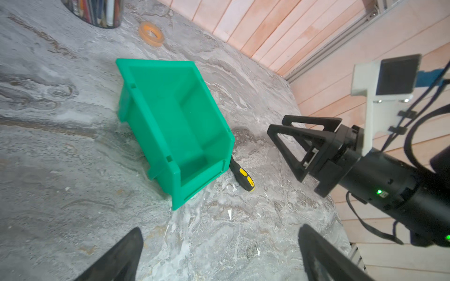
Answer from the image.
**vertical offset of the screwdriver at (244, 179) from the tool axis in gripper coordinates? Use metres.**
down by 0.122

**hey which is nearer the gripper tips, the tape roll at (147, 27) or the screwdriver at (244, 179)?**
screwdriver

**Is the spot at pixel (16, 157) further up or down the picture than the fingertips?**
up

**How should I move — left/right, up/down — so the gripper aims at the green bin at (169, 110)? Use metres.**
left by 0.093, up by 0.007

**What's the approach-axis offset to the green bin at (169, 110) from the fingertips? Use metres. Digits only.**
0.227

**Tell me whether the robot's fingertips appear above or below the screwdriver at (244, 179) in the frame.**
below

